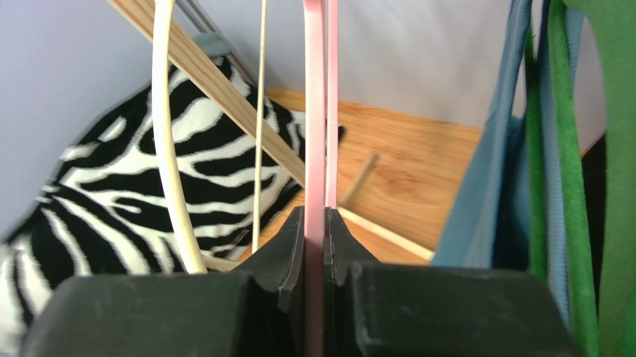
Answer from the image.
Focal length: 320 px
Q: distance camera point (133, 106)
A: about 56.6 cm
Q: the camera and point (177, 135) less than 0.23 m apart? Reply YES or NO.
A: NO
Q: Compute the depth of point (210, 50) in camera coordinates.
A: about 64.1 cm
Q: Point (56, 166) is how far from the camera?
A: about 54.9 cm
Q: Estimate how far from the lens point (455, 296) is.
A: about 3.2 cm
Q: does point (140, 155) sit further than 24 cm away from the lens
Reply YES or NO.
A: YES
